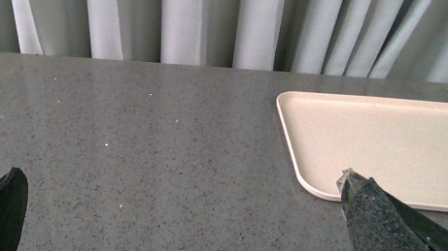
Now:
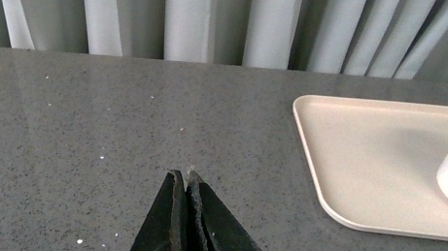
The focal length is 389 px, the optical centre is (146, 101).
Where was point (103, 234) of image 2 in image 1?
[109, 205]
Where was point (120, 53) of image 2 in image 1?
[120, 58]
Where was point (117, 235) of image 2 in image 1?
[121, 206]
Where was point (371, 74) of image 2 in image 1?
[348, 74]
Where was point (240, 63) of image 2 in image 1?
[230, 66]
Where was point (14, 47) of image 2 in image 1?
[23, 52]
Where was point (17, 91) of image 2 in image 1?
[28, 90]
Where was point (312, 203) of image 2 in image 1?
[291, 180]
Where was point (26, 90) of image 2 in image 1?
[37, 89]
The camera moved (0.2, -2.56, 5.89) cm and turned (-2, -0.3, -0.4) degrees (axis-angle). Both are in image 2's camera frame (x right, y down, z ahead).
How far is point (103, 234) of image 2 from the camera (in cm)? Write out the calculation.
In image 1: (109, 205)
Lens distortion: small
With the camera's turn undone = (109, 205) rotated by (2, 0.3, 0.4) degrees = (111, 190)
Disparity in y = 190 - 234 = -44 px
Pixels from centre = 190 - 101 = 89 px
Depth = (focal length · move down - pixels from centre · move ahead) / disparity = (389 · (-2.56) - 89 · 5.89) / (-44) = (-995.84 - 524.21) / (-44) = -1520.05 / (-44) = 34.5 cm
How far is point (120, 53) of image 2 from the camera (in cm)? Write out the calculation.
In image 1: (120, 58)
Lens distortion: small
With the camera's turn undone = (120, 58) rotated by (2, 0.3, 0.4) degrees = (122, 44)
Disparity in y = 44 - 53 = -9 px, too small to triangulate
Depth ≈ 64.3 cm
